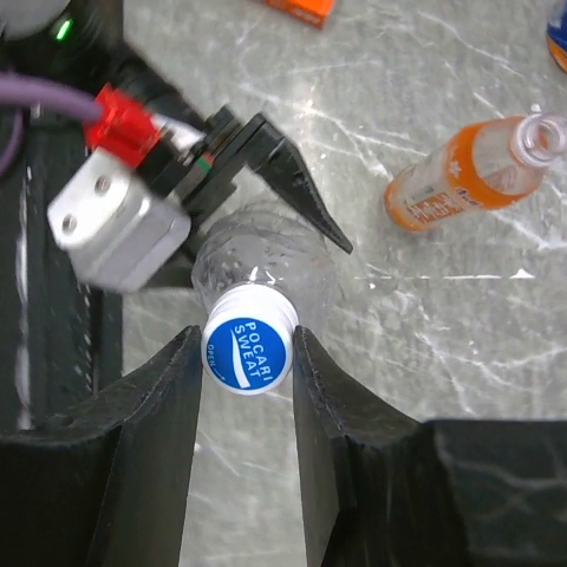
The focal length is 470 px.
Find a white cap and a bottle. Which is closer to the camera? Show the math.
White cap: pixel (247, 341), depth ≈ 13.9 cm
Bottle: pixel (494, 162), depth ≈ 29.3 cm
Comparison: 13.9 < 29.3
Answer: white cap
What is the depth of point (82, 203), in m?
0.169
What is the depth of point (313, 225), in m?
0.269
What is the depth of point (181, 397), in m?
0.112
